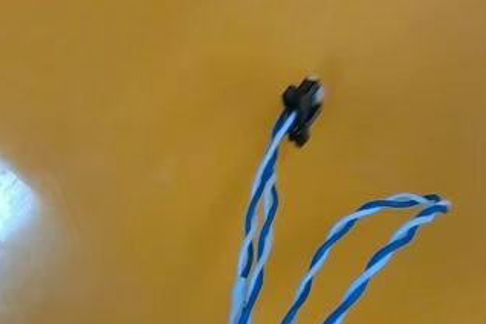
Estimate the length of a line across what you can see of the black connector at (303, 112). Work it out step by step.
Real span ≈ 1.5 cm
Opposite edges: (303, 80), (303, 144)
Apparent span = 144 − 80 = 64 px
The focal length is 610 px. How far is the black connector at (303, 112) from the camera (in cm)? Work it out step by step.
Depth = focal length × real span ÷ apparent span = 610 × 1.5 ÷ 64 = 14.3 cm
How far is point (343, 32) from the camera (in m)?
0.137
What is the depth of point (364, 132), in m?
0.144
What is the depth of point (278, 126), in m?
0.144
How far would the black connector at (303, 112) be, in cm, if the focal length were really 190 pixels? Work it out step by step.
Depth = focal length × real span ÷ apparent span = 190 × 1.5 ÷ 64 = 4.5 cm
